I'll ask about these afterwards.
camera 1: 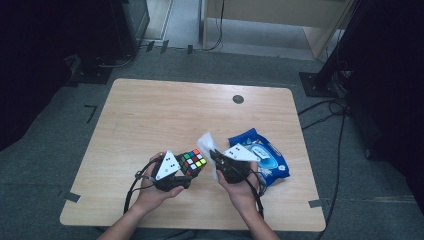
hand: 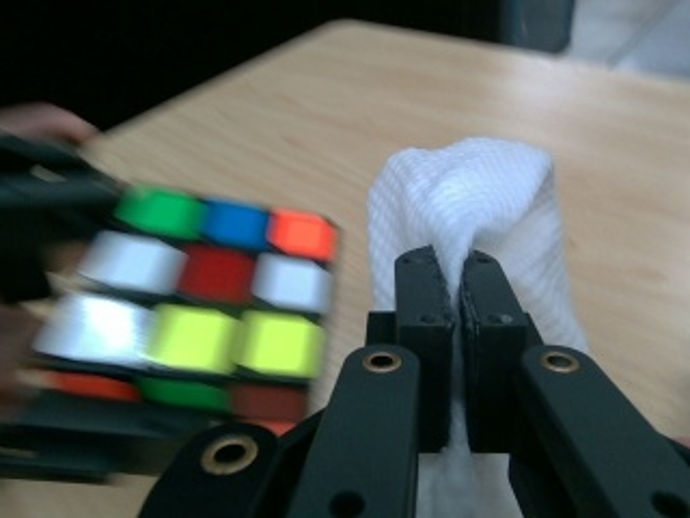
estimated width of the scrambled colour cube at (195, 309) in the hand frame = 5.5 cm
